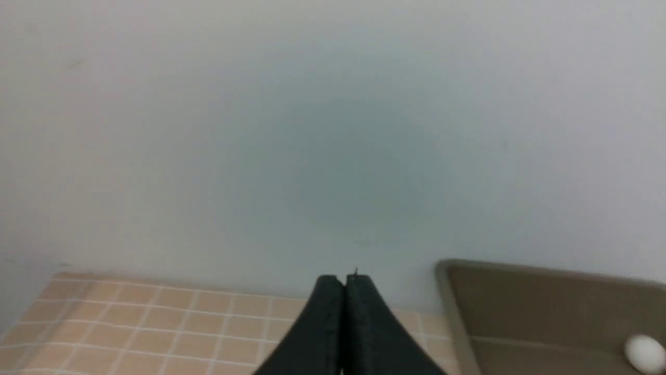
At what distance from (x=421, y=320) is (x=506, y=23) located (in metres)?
0.359

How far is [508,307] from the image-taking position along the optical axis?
0.565 m

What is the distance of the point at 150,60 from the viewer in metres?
0.496

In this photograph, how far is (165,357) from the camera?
1.644ft

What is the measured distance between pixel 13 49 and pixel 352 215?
0.409 m

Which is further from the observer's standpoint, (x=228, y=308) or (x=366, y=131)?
(x=228, y=308)

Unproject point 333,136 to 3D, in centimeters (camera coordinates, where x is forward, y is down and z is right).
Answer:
(52.9, -6.5, -0.2)

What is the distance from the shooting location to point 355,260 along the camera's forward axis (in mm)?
598

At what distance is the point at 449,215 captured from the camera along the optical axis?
56.7 cm

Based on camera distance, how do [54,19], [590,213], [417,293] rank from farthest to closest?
[417,293] > [590,213] > [54,19]

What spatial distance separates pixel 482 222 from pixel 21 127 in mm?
548

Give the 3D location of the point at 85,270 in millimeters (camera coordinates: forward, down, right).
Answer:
(624, 101, -330)

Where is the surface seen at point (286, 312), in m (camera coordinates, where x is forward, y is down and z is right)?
(0.586, 0.148, -0.061)

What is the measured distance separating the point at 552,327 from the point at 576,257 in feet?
0.299

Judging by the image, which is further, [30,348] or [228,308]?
[228,308]

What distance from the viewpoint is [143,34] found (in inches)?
19.02

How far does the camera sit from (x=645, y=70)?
490mm

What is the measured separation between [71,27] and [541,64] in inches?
19.13

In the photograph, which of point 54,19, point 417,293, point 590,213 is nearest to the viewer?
point 54,19

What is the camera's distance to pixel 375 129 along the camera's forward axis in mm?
525

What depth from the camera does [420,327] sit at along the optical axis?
1.918 feet

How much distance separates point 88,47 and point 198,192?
19.3 centimetres
